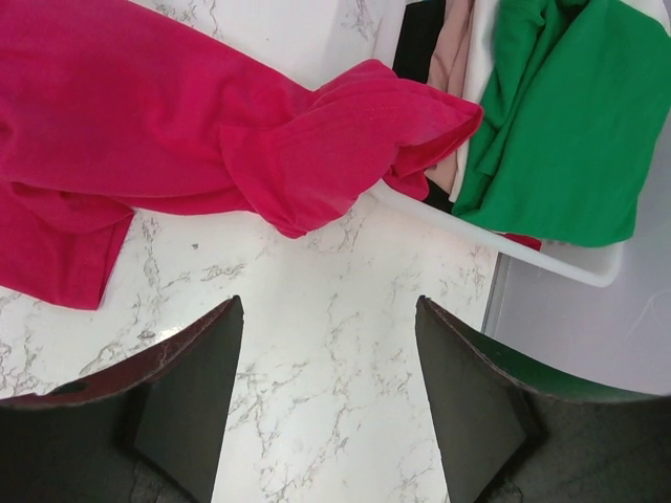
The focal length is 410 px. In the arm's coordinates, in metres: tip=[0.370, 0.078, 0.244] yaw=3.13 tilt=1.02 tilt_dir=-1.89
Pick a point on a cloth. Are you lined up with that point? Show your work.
Cloth: pixel (577, 104)
Where the gripper would land if it went straight down: (215, 296)
Offset right in the image ≈ 0.273 m
Offset up in the image ≈ 0.162 m
Image right, in the arm's axes = (cos(yaw), sin(yaw)) = (cos(3.13), sin(3.13)) = (-1.000, 0.012)
Image up, in the arm's axes = (-sin(yaw), cos(yaw)) = (-0.012, -1.000)
Move = offset right · image right + offset up · image up = 0.273 · (-1.000, 0.012) + 0.162 · (-0.012, -1.000) = (-0.275, -0.159) m
Goal = tip + move = (0.370, 0.078) + (-0.275, -0.159) = (0.095, -0.081) m
Distance to move = √((-0.275)² + (-0.159)²) = 0.318 m
Lined up (within 0.02 m)? 0.318 ≥ 0.02, so no
